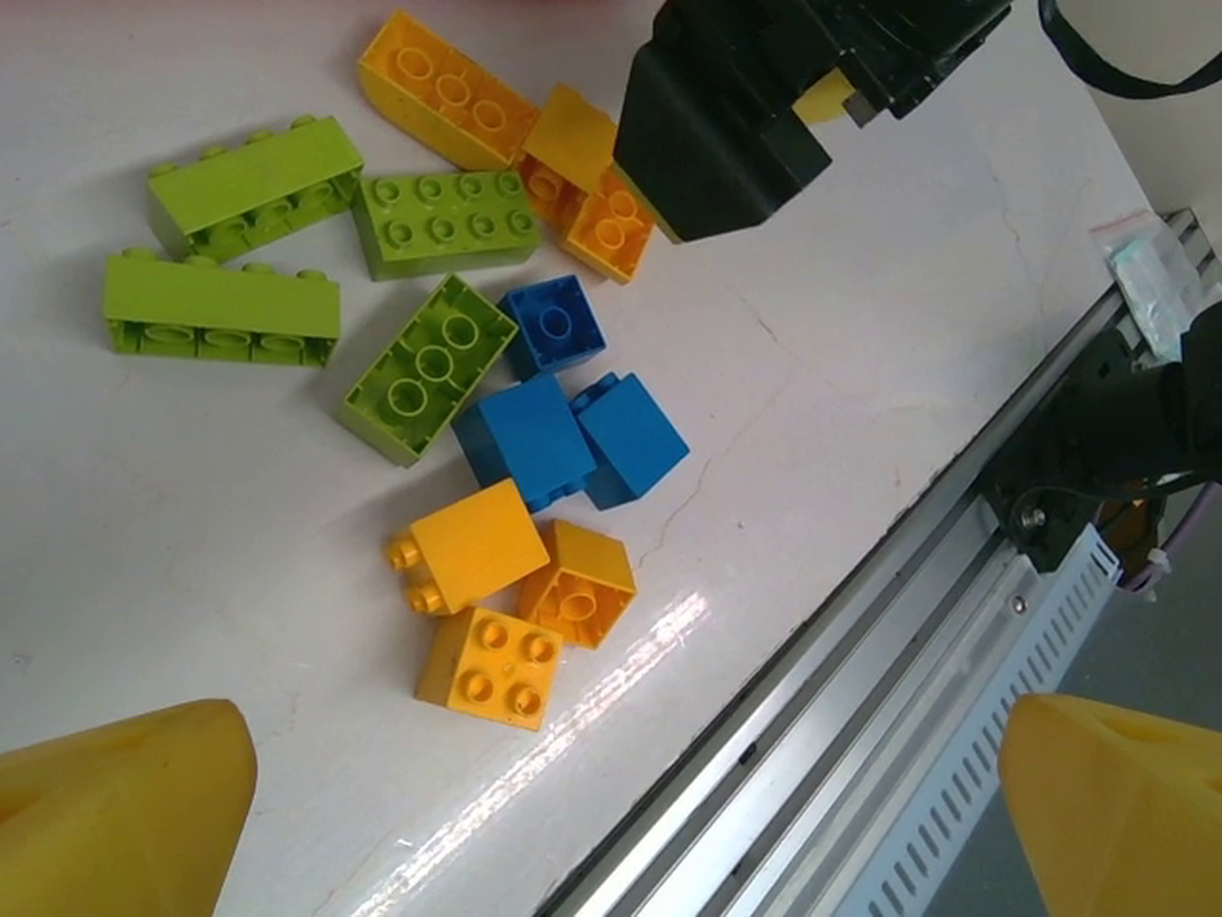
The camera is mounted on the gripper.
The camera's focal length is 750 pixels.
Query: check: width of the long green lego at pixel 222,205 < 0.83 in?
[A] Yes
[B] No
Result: B
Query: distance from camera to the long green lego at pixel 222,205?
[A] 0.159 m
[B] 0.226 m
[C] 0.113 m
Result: B
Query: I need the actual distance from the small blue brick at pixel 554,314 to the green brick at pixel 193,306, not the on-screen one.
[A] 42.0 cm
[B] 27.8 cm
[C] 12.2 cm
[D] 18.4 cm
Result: C
